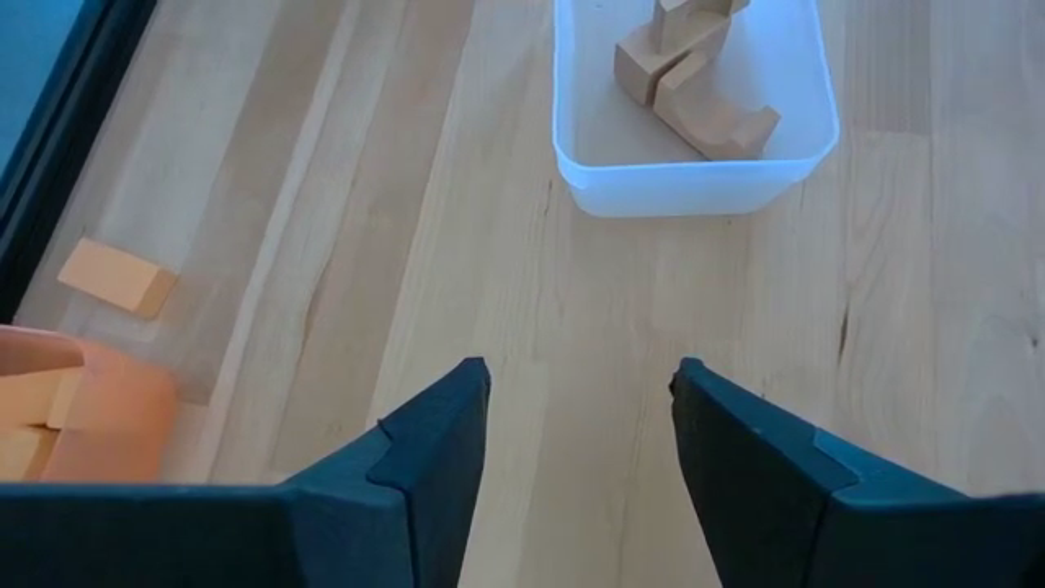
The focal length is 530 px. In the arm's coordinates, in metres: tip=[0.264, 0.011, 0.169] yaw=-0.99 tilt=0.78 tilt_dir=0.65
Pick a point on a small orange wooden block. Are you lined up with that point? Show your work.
Small orange wooden block: at (30, 391)
Going straight down, the gripper lands at: (572, 478)
Gap right in the picture ≈ -0.275 m
Gap up in the picture ≈ 0.042 m
Picture right, in the arm's axes = (cos(yaw), sin(yaw)) = (cos(-0.99), sin(-0.99)) = (0.549, -0.836)
Picture up, in the arm's axes = (-sin(yaw), cos(yaw)) = (0.836, 0.549)
Move = gap right * picture right + gap up * picture up = -0.275 * (0.549, -0.836) + 0.042 * (0.836, 0.549) = (-0.116, 0.253) m
New position = tip + move = (0.264, 0.011) + (-0.116, 0.253) = (0.148, 0.264) m
Distance to move = sqrt((-0.116)^2 + 0.253^2) = 0.278 m
Lined up (within 0.02 m)? 0.278 >= 0.02, so no
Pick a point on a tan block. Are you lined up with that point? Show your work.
Tan block: at (640, 64)
Going straight down, the gripper lands at: (572, 478)
Gap right in the picture ≈ 0.047 m
Gap up in the picture ≈ 0.213 m
Picture right, in the arm's axes = (cos(yaw), sin(yaw)) = (cos(-0.99), sin(-0.99)) = (0.549, -0.836)
Picture up, in the arm's axes = (-sin(yaw), cos(yaw)) = (0.836, 0.549)
Move = gap right * picture right + gap up * picture up = 0.047 * (0.549, -0.836) + 0.213 * (0.836, 0.549) = (0.204, 0.078) m
New position = tip + move = (0.264, 0.011) + (0.204, 0.078) = (0.468, 0.089) m
Distance to move = sqrt(0.204^2 + 0.078^2) = 0.218 m
Lined up (within 0.02 m)? 0.218 >= 0.02, so no
